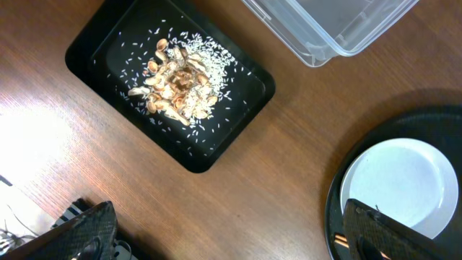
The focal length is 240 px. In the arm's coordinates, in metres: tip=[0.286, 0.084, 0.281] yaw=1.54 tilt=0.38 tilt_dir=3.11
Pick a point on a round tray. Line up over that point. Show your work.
Round tray: pixel (430, 125)
Where the gripper would land: (231, 138)
Error right in the picture: about 0.323 m
Error up in the picture: about 0.024 m
Picture right, in the arm's axes = (cos(yaw), sin(yaw)) = (cos(1.54), sin(1.54)) = (0.031, 1.000)
Picture up, in the arm's axes = (-sin(yaw), cos(yaw)) = (-1.000, 0.031)
Move = error right * picture right + error up * picture up = 0.323 * (0.031, 1.000) + 0.024 * (-1.000, 0.031) = (-0.014, 0.324) m
New position = tip + move = (0.286, 0.084) + (-0.014, 0.324) = (0.272, 0.408) m
Length of the move = sqrt((-0.014)^2 + 0.324^2) = 0.324 m
Already lined up (within 0.02 m)? 0.324 >= 0.02, so no
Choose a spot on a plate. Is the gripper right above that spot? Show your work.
Plate: pixel (400, 178)
Where the gripper would land: (231, 138)
Error right in the picture: about 0.280 m
Error up in the picture: about -0.063 m
Picture right, in the arm's axes = (cos(yaw), sin(yaw)) = (cos(1.54), sin(1.54)) = (0.031, 1.000)
Picture up, in the arm's axes = (-sin(yaw), cos(yaw)) = (-1.000, 0.031)
Move = error right * picture right + error up * picture up = 0.280 * (0.031, 1.000) + (-0.063) * (-1.000, 0.031) = (0.072, 0.278) m
New position = tip + move = (0.286, 0.084) + (0.072, 0.278) = (0.358, 0.362) m
Length of the move = sqrt(0.072^2 + 0.278^2) = 0.287 m
Lined up (within 0.02 m)? 0.287 >= 0.02, so no
